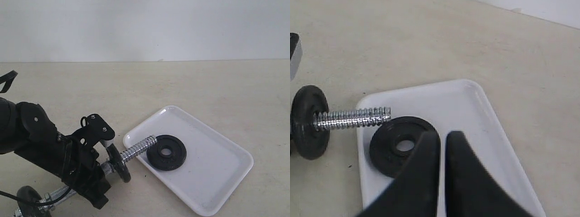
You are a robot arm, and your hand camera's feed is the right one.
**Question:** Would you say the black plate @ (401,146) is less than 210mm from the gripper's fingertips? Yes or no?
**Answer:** No

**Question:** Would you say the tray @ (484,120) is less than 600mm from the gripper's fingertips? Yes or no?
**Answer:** Yes

